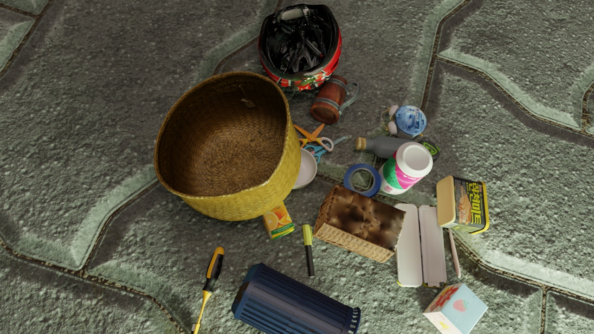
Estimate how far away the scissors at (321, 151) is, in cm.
112.3
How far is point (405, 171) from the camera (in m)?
1.002
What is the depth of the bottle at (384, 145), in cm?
112.2
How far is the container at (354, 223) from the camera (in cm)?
101.1
